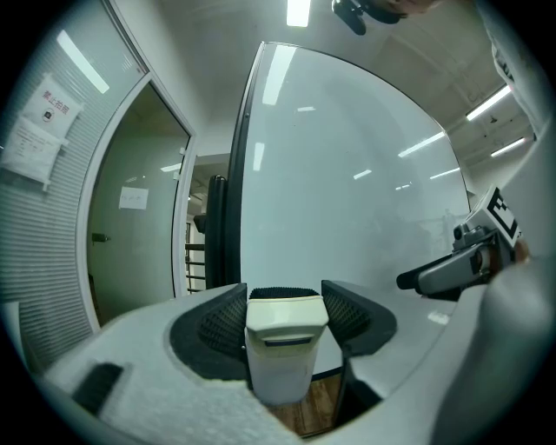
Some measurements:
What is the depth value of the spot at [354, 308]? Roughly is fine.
56 mm

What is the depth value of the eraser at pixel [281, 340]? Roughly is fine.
59 mm

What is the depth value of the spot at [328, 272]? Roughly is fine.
161 mm

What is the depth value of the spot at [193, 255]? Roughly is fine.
1860 mm

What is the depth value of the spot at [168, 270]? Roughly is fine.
1092 mm

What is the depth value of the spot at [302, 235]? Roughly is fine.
161 mm

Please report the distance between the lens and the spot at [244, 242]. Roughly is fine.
150 mm

